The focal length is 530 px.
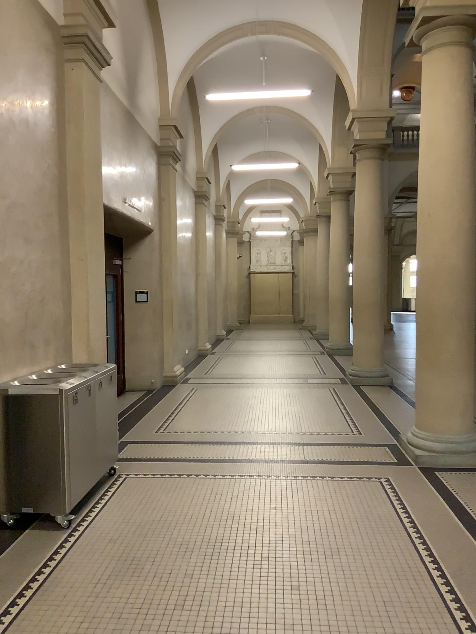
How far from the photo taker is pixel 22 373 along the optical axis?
13.9ft

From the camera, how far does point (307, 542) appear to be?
3.42 metres

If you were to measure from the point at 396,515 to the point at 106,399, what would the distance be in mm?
2425

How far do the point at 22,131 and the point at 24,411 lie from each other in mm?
2186

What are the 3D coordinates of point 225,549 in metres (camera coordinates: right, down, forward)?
(-0.07, 1.52, 3.34)

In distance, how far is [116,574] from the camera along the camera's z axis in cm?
307

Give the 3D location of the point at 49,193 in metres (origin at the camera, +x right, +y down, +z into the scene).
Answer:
(-1.73, -1.08, 4.87)

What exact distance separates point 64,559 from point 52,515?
0.58 meters

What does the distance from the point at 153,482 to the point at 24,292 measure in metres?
1.92

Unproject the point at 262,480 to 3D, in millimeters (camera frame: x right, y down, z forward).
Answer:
(221, 1462, 4520)

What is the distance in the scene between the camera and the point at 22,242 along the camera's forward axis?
13.9ft

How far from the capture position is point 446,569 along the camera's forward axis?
10.1ft

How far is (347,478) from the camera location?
4527 millimetres

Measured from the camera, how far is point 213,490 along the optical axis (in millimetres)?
4316

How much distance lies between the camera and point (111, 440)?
451cm

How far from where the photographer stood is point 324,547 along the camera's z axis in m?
3.36
